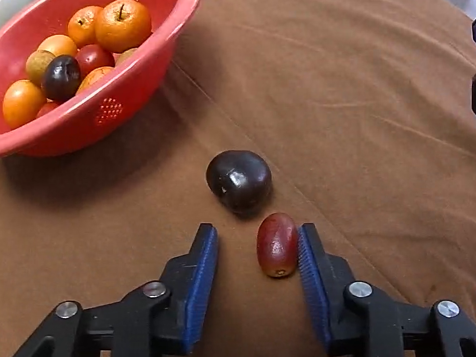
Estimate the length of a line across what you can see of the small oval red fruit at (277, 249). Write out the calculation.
Physical size: about 2.8 cm
Edge pixels: (277, 212), (277, 278)
Size in pixels = 278 - 212 = 66 px
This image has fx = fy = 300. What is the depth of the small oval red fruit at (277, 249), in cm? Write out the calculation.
Distance from the camera = focal length * physical size / size in pixels = 300 * 2.8 / 66 = 12.7 cm
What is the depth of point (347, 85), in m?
0.18
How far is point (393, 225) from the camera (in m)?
0.13
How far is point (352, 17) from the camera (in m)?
0.22
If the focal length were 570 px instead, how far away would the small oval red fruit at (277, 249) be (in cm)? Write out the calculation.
Distance from the camera = focal length * physical size / size in pixels = 570 * 2.8 / 66 = 24.2 cm
